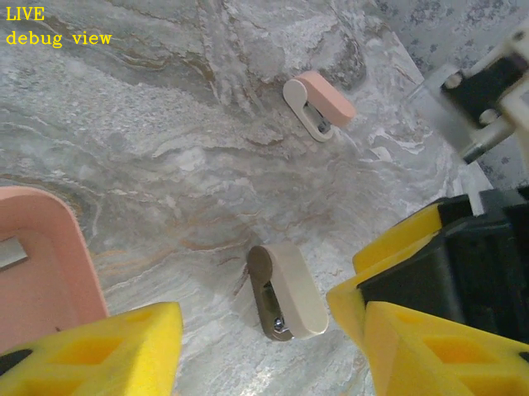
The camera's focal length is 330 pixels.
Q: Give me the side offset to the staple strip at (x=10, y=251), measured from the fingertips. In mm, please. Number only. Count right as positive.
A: -126
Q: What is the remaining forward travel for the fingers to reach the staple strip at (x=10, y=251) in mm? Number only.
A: 57
